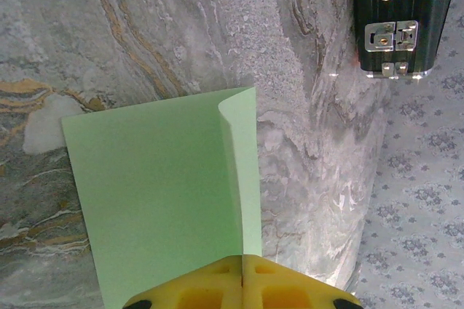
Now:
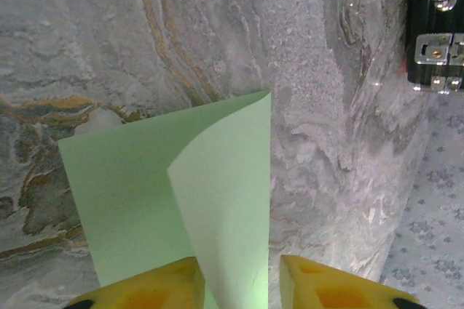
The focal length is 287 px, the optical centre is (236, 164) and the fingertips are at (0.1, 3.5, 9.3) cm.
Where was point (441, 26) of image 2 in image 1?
[384, 15]
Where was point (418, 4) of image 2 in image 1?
out of view
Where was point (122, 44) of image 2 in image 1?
[75, 25]
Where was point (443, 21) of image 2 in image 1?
[386, 10]
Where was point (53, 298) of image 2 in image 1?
[18, 305]
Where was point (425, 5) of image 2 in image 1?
out of view
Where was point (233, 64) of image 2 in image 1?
[193, 50]
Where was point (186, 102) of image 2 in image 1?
[148, 88]
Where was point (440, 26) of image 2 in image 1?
[384, 15]
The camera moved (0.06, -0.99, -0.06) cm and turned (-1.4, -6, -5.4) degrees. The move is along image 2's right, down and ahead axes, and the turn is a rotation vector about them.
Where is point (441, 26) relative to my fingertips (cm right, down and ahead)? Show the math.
Same point in image 1: (384, 15)
Lens distortion: small
Corrected for the turn = (384, 15) rotated by (1.4, 6, 5.4) degrees = (442, 13)
Parallax in y = 13 - 26 = -13 px
Pixels from centre = 13 - 164 = -151 px
Depth = (focal length · move down - pixels from centre · move ahead) / parallax = (287 · (-0.99) - (-151) · (-0.06)) / (-13) = (-284.13 - 9.06) / (-13) = -293.19 / (-13) = 22.6 cm
Right of the camera ≈ 16.4 cm
Down from the camera ≈ -11.0 cm
From the fingertips = (right, down, depth) - fingertips = (16.4, -11.0, 22.6) - (0.1, 3.5, 9.3) = (16.3, -14.5, 13.3) cm
Between the fingers? no
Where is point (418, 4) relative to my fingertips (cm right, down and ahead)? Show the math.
Same point in image 1: out of view, so can't triangulate
Depth by eye ≈ 22.5 cm
Right of the camera ≈ 14.5 cm
Down from the camera ≈ -12.7 cm
From the fingertips = (right, down, depth) - fingertips = (14.5, -12.7, 22.5) - (0.1, 3.5, 9.3) = (14.4, -16.2, 13.2) cm
Between the fingers? no
